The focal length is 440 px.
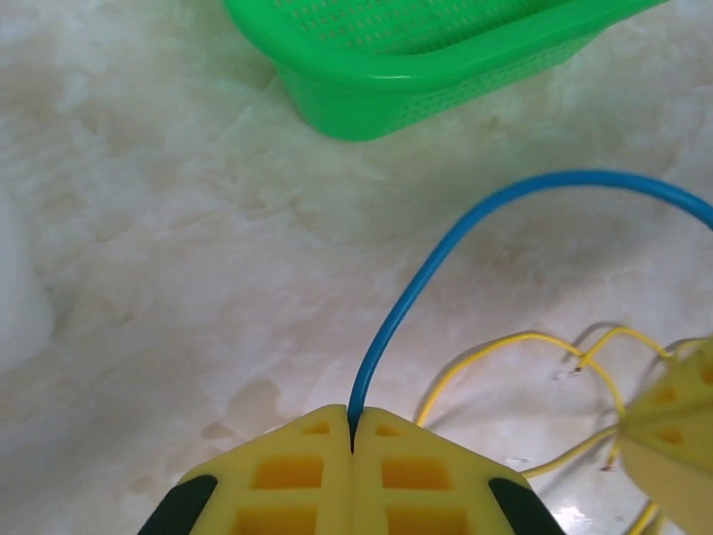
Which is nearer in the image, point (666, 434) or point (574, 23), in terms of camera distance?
point (666, 434)

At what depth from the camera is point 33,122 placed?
0.24 metres

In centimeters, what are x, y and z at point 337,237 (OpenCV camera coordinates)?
(-0.6, -1.8, 23.5)

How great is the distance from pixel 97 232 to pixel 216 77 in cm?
11.2

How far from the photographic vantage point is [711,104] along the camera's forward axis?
11.52 inches

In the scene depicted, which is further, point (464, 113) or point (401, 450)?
point (464, 113)

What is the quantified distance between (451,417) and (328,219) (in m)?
0.12

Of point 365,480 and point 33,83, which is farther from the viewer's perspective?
point 33,83

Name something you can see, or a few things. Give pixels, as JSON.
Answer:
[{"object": "yellow cables", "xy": [524, 334]}]

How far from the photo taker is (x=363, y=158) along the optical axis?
25.1 centimetres

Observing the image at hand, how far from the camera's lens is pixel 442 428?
0.21 metres

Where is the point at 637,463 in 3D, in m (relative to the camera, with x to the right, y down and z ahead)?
(0.067, 0.045, 0.101)

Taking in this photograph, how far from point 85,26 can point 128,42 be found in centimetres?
2.8

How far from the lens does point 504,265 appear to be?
0.792ft

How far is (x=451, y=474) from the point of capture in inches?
2.61

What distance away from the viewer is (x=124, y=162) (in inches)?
9.25

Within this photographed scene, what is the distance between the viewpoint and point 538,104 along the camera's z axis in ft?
0.91

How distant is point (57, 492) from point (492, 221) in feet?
0.82
